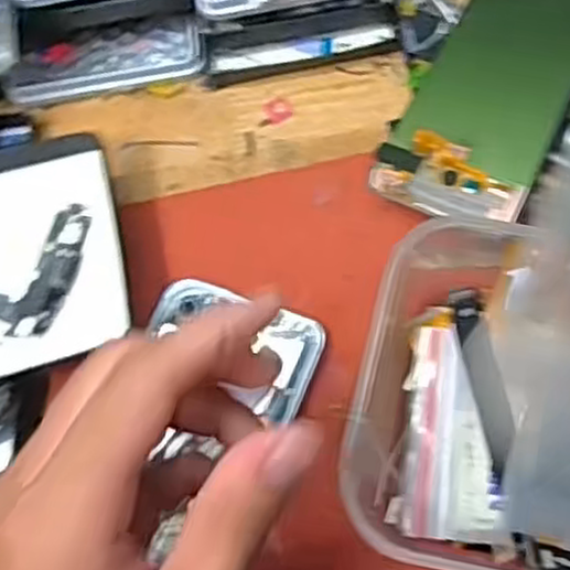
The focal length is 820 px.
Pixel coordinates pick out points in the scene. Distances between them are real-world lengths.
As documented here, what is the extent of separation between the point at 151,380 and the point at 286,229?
0.18 m

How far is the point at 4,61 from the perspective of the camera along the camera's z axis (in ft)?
1.34

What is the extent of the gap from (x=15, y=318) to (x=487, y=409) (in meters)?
0.21

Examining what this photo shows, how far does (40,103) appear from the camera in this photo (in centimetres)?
45.6

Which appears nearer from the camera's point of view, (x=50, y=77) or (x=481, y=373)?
(x=481, y=373)

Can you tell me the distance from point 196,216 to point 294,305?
7.0cm

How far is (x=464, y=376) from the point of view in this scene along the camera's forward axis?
33.9cm

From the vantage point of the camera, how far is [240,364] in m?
0.28

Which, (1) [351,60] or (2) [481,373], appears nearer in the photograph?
(2) [481,373]

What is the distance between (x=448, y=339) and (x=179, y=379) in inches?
5.35

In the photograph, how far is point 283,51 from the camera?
44.6 centimetres

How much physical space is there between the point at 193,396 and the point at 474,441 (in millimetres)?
118

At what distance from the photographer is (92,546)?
0.755 feet

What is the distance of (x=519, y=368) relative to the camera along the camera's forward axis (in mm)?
335

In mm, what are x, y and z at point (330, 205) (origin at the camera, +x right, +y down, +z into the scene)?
(23, -40, 414)

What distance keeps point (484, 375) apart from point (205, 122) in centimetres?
20.7

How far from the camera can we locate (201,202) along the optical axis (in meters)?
0.42

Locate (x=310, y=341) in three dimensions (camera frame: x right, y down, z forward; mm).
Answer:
(13, 24, 385)

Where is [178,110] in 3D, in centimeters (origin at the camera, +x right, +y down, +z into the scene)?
(-5.6, -9.4, 45.0)

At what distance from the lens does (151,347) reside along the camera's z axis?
0.802 feet
